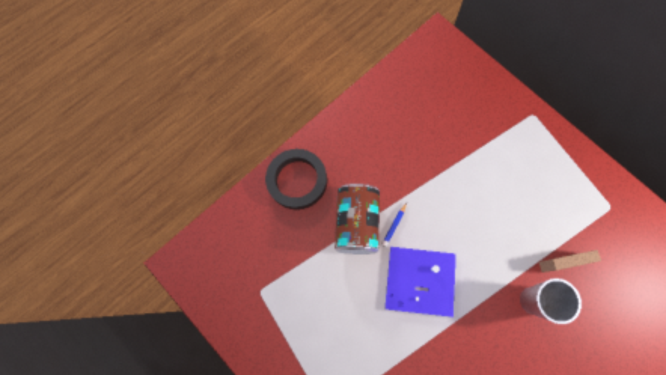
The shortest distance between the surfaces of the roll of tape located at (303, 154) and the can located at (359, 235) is 28 mm.
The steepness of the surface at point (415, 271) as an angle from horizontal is 0°.
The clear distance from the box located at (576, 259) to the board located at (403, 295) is 149 mm.
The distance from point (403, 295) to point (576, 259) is 292 mm.
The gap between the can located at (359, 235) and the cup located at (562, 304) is 252 mm.
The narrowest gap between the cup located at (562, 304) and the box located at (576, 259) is 24 mm.
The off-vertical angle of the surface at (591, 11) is 0°.
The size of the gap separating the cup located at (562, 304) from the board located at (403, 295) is 114 mm.
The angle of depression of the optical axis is 73°.
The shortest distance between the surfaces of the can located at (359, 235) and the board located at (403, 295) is 27 mm.
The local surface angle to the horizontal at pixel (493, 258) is 0°.
